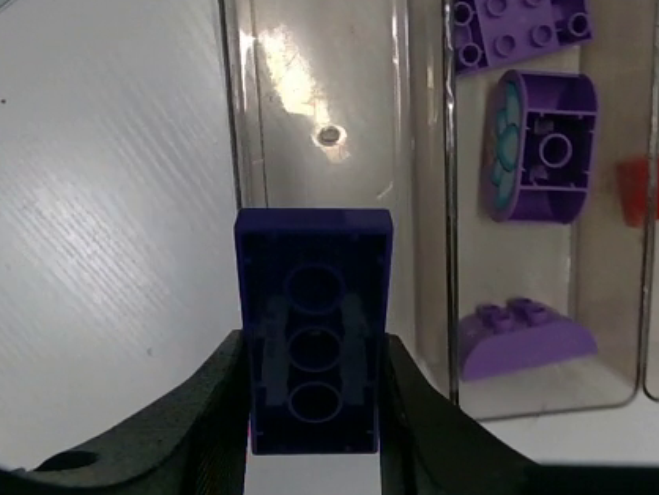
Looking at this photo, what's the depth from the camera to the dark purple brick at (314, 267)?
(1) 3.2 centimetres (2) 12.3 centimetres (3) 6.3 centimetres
2
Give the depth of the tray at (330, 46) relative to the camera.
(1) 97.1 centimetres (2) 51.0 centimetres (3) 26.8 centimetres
3
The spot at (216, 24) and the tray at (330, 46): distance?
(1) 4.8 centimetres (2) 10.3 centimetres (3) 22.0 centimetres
1
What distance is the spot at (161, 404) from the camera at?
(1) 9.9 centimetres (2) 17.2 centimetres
1
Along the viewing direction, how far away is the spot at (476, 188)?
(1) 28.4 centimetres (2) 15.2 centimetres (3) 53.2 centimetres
1
